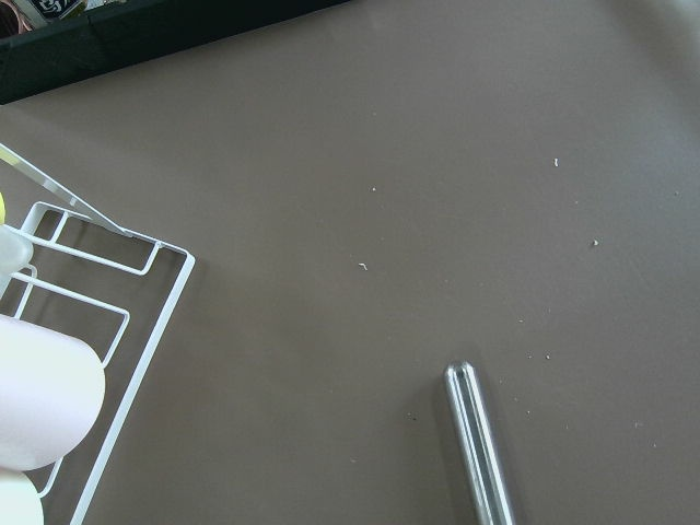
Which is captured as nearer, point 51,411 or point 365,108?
point 51,411

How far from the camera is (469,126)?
41.6cm

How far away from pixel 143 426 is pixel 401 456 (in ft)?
0.598

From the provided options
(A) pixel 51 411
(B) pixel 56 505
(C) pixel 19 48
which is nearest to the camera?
(A) pixel 51 411

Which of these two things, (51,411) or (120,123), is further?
(120,123)

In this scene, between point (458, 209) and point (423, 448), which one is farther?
point (458, 209)

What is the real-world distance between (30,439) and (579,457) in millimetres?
333

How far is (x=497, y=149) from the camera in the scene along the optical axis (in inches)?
16.13

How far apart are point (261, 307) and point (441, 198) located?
0.533ft

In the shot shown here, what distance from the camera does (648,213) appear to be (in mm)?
393

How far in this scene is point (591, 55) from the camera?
1.416ft

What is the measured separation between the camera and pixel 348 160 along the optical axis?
16.14 inches

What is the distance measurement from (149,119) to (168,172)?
0.173 feet

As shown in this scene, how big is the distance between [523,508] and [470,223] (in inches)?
8.00

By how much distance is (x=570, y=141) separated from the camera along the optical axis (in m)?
0.410

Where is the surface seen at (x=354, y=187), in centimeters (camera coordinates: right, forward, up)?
(0.3, 40.4, 6.2)

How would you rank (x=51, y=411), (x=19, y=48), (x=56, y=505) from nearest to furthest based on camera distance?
(x=51, y=411)
(x=56, y=505)
(x=19, y=48)

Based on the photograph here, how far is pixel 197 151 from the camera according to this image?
0.415m

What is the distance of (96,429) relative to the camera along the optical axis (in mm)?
357

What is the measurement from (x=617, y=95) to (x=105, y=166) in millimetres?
424

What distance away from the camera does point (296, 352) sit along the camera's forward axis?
370 millimetres

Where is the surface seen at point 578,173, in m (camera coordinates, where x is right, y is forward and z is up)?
(0.180, 0.403, 0.073)

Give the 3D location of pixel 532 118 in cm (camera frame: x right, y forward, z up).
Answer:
(14.9, 41.7, 12.0)
